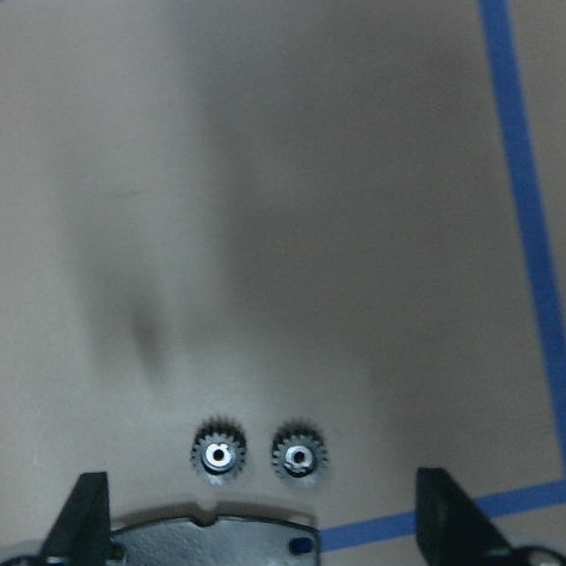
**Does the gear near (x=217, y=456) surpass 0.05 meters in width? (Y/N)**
N

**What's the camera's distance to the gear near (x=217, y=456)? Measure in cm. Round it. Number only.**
22

